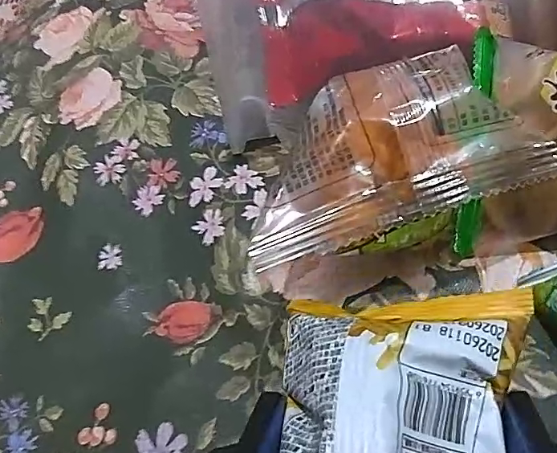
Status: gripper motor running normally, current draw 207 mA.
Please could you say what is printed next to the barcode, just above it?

A line of numbers

How far is pixel (150, 43) from where the picture was taken? Measure in cm. A rough figure will do. Spell it out.

twenty-three centimetres

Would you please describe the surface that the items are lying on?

A dark floral-patterned surface

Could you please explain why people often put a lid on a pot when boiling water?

A lid keeps heat and steam in, so the water boils sooner.

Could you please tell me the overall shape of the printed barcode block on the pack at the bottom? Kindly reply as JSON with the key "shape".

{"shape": "rectangle"}

Which is nearer to us in this shot, pixel (462, 175) or pixel (100, 20)?

pixel (462, 175)

Which of these is closer to the viewer: pixel (140, 204) or pixel (115, 384)?

pixel (115, 384)

Compared to the yellow pack near (396, 442), how much farther from the lens is pixel (119, 287)? Measure in cm. A rough figure will do. Spell it out.

seven centimetres

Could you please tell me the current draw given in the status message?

207 mA

